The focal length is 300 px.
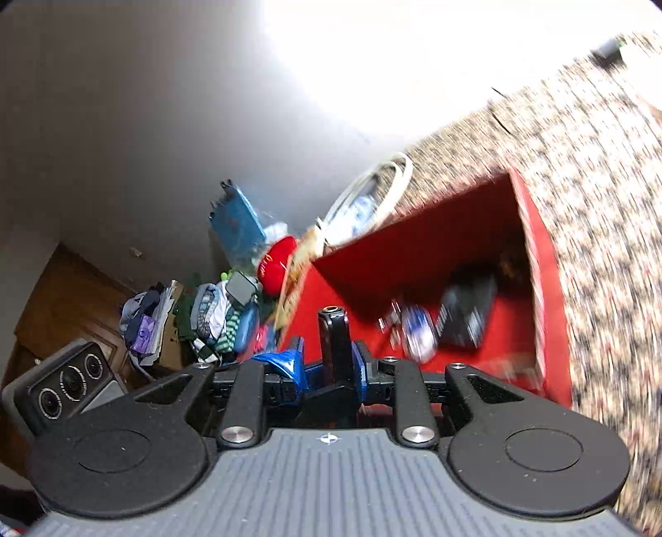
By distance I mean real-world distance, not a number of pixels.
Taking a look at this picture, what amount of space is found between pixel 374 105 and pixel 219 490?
661 mm

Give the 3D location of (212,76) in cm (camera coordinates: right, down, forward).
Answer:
(-27.4, -44.8, 58.2)

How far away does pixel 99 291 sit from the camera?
1.835 m

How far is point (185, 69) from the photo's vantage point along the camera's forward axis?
57.0 cm

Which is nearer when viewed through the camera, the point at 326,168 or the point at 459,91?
the point at 459,91

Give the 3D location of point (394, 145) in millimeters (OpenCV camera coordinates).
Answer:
(146, -273, 640)

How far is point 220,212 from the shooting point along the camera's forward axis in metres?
0.934

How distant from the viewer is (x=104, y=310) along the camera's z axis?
1834mm

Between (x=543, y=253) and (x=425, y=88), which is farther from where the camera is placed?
(x=425, y=88)

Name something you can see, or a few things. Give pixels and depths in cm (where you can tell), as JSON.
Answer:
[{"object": "black pack", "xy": [467, 313], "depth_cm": 29.6}, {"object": "coiled white cable", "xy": [372, 193]}]

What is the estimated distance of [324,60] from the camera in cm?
51.2

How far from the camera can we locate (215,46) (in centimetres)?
51.4

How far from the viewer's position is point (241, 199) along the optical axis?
83.5 centimetres

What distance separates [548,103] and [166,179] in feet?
3.502

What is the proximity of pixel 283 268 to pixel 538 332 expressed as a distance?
0.665 meters

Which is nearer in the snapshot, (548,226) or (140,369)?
(548,226)

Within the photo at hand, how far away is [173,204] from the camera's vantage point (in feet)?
3.322

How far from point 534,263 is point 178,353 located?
1.157 metres
